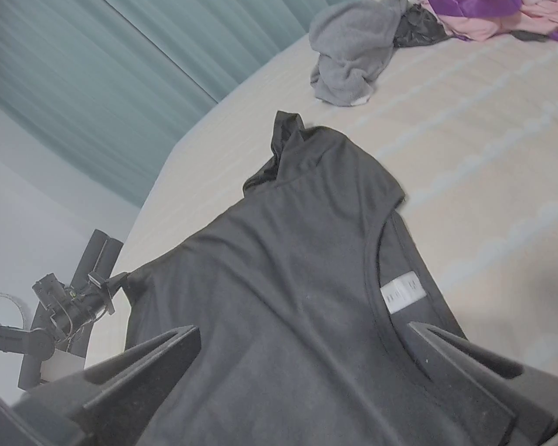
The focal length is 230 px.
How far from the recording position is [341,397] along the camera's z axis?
137mm

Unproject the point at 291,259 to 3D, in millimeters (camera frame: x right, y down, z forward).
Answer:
(13, 39, 237)

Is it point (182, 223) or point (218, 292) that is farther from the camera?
point (182, 223)

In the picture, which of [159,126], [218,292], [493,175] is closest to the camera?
[493,175]

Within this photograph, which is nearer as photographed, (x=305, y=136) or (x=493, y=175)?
(x=493, y=175)

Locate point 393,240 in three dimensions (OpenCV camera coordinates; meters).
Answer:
(0.096, 0.015, 0.175)

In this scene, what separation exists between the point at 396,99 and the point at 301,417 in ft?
1.218

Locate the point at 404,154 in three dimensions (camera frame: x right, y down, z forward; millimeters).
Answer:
(132, -73, 211)

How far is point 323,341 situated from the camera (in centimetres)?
16.9

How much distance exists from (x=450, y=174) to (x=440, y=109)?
100mm

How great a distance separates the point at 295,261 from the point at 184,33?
1623 millimetres

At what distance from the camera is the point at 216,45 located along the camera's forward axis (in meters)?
1.178

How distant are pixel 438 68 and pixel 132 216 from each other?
2.834 metres

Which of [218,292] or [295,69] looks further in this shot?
[295,69]

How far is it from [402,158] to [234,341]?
268 millimetres

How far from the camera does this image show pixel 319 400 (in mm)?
145

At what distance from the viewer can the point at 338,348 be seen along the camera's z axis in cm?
15.9

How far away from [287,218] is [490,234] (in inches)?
8.15

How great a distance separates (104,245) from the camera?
1987 mm

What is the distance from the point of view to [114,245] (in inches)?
81.47

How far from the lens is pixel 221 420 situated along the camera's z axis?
0.187 m

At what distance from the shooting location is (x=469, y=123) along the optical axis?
0.171 metres

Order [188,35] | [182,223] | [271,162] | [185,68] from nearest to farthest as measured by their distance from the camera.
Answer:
[271,162] → [182,223] → [188,35] → [185,68]
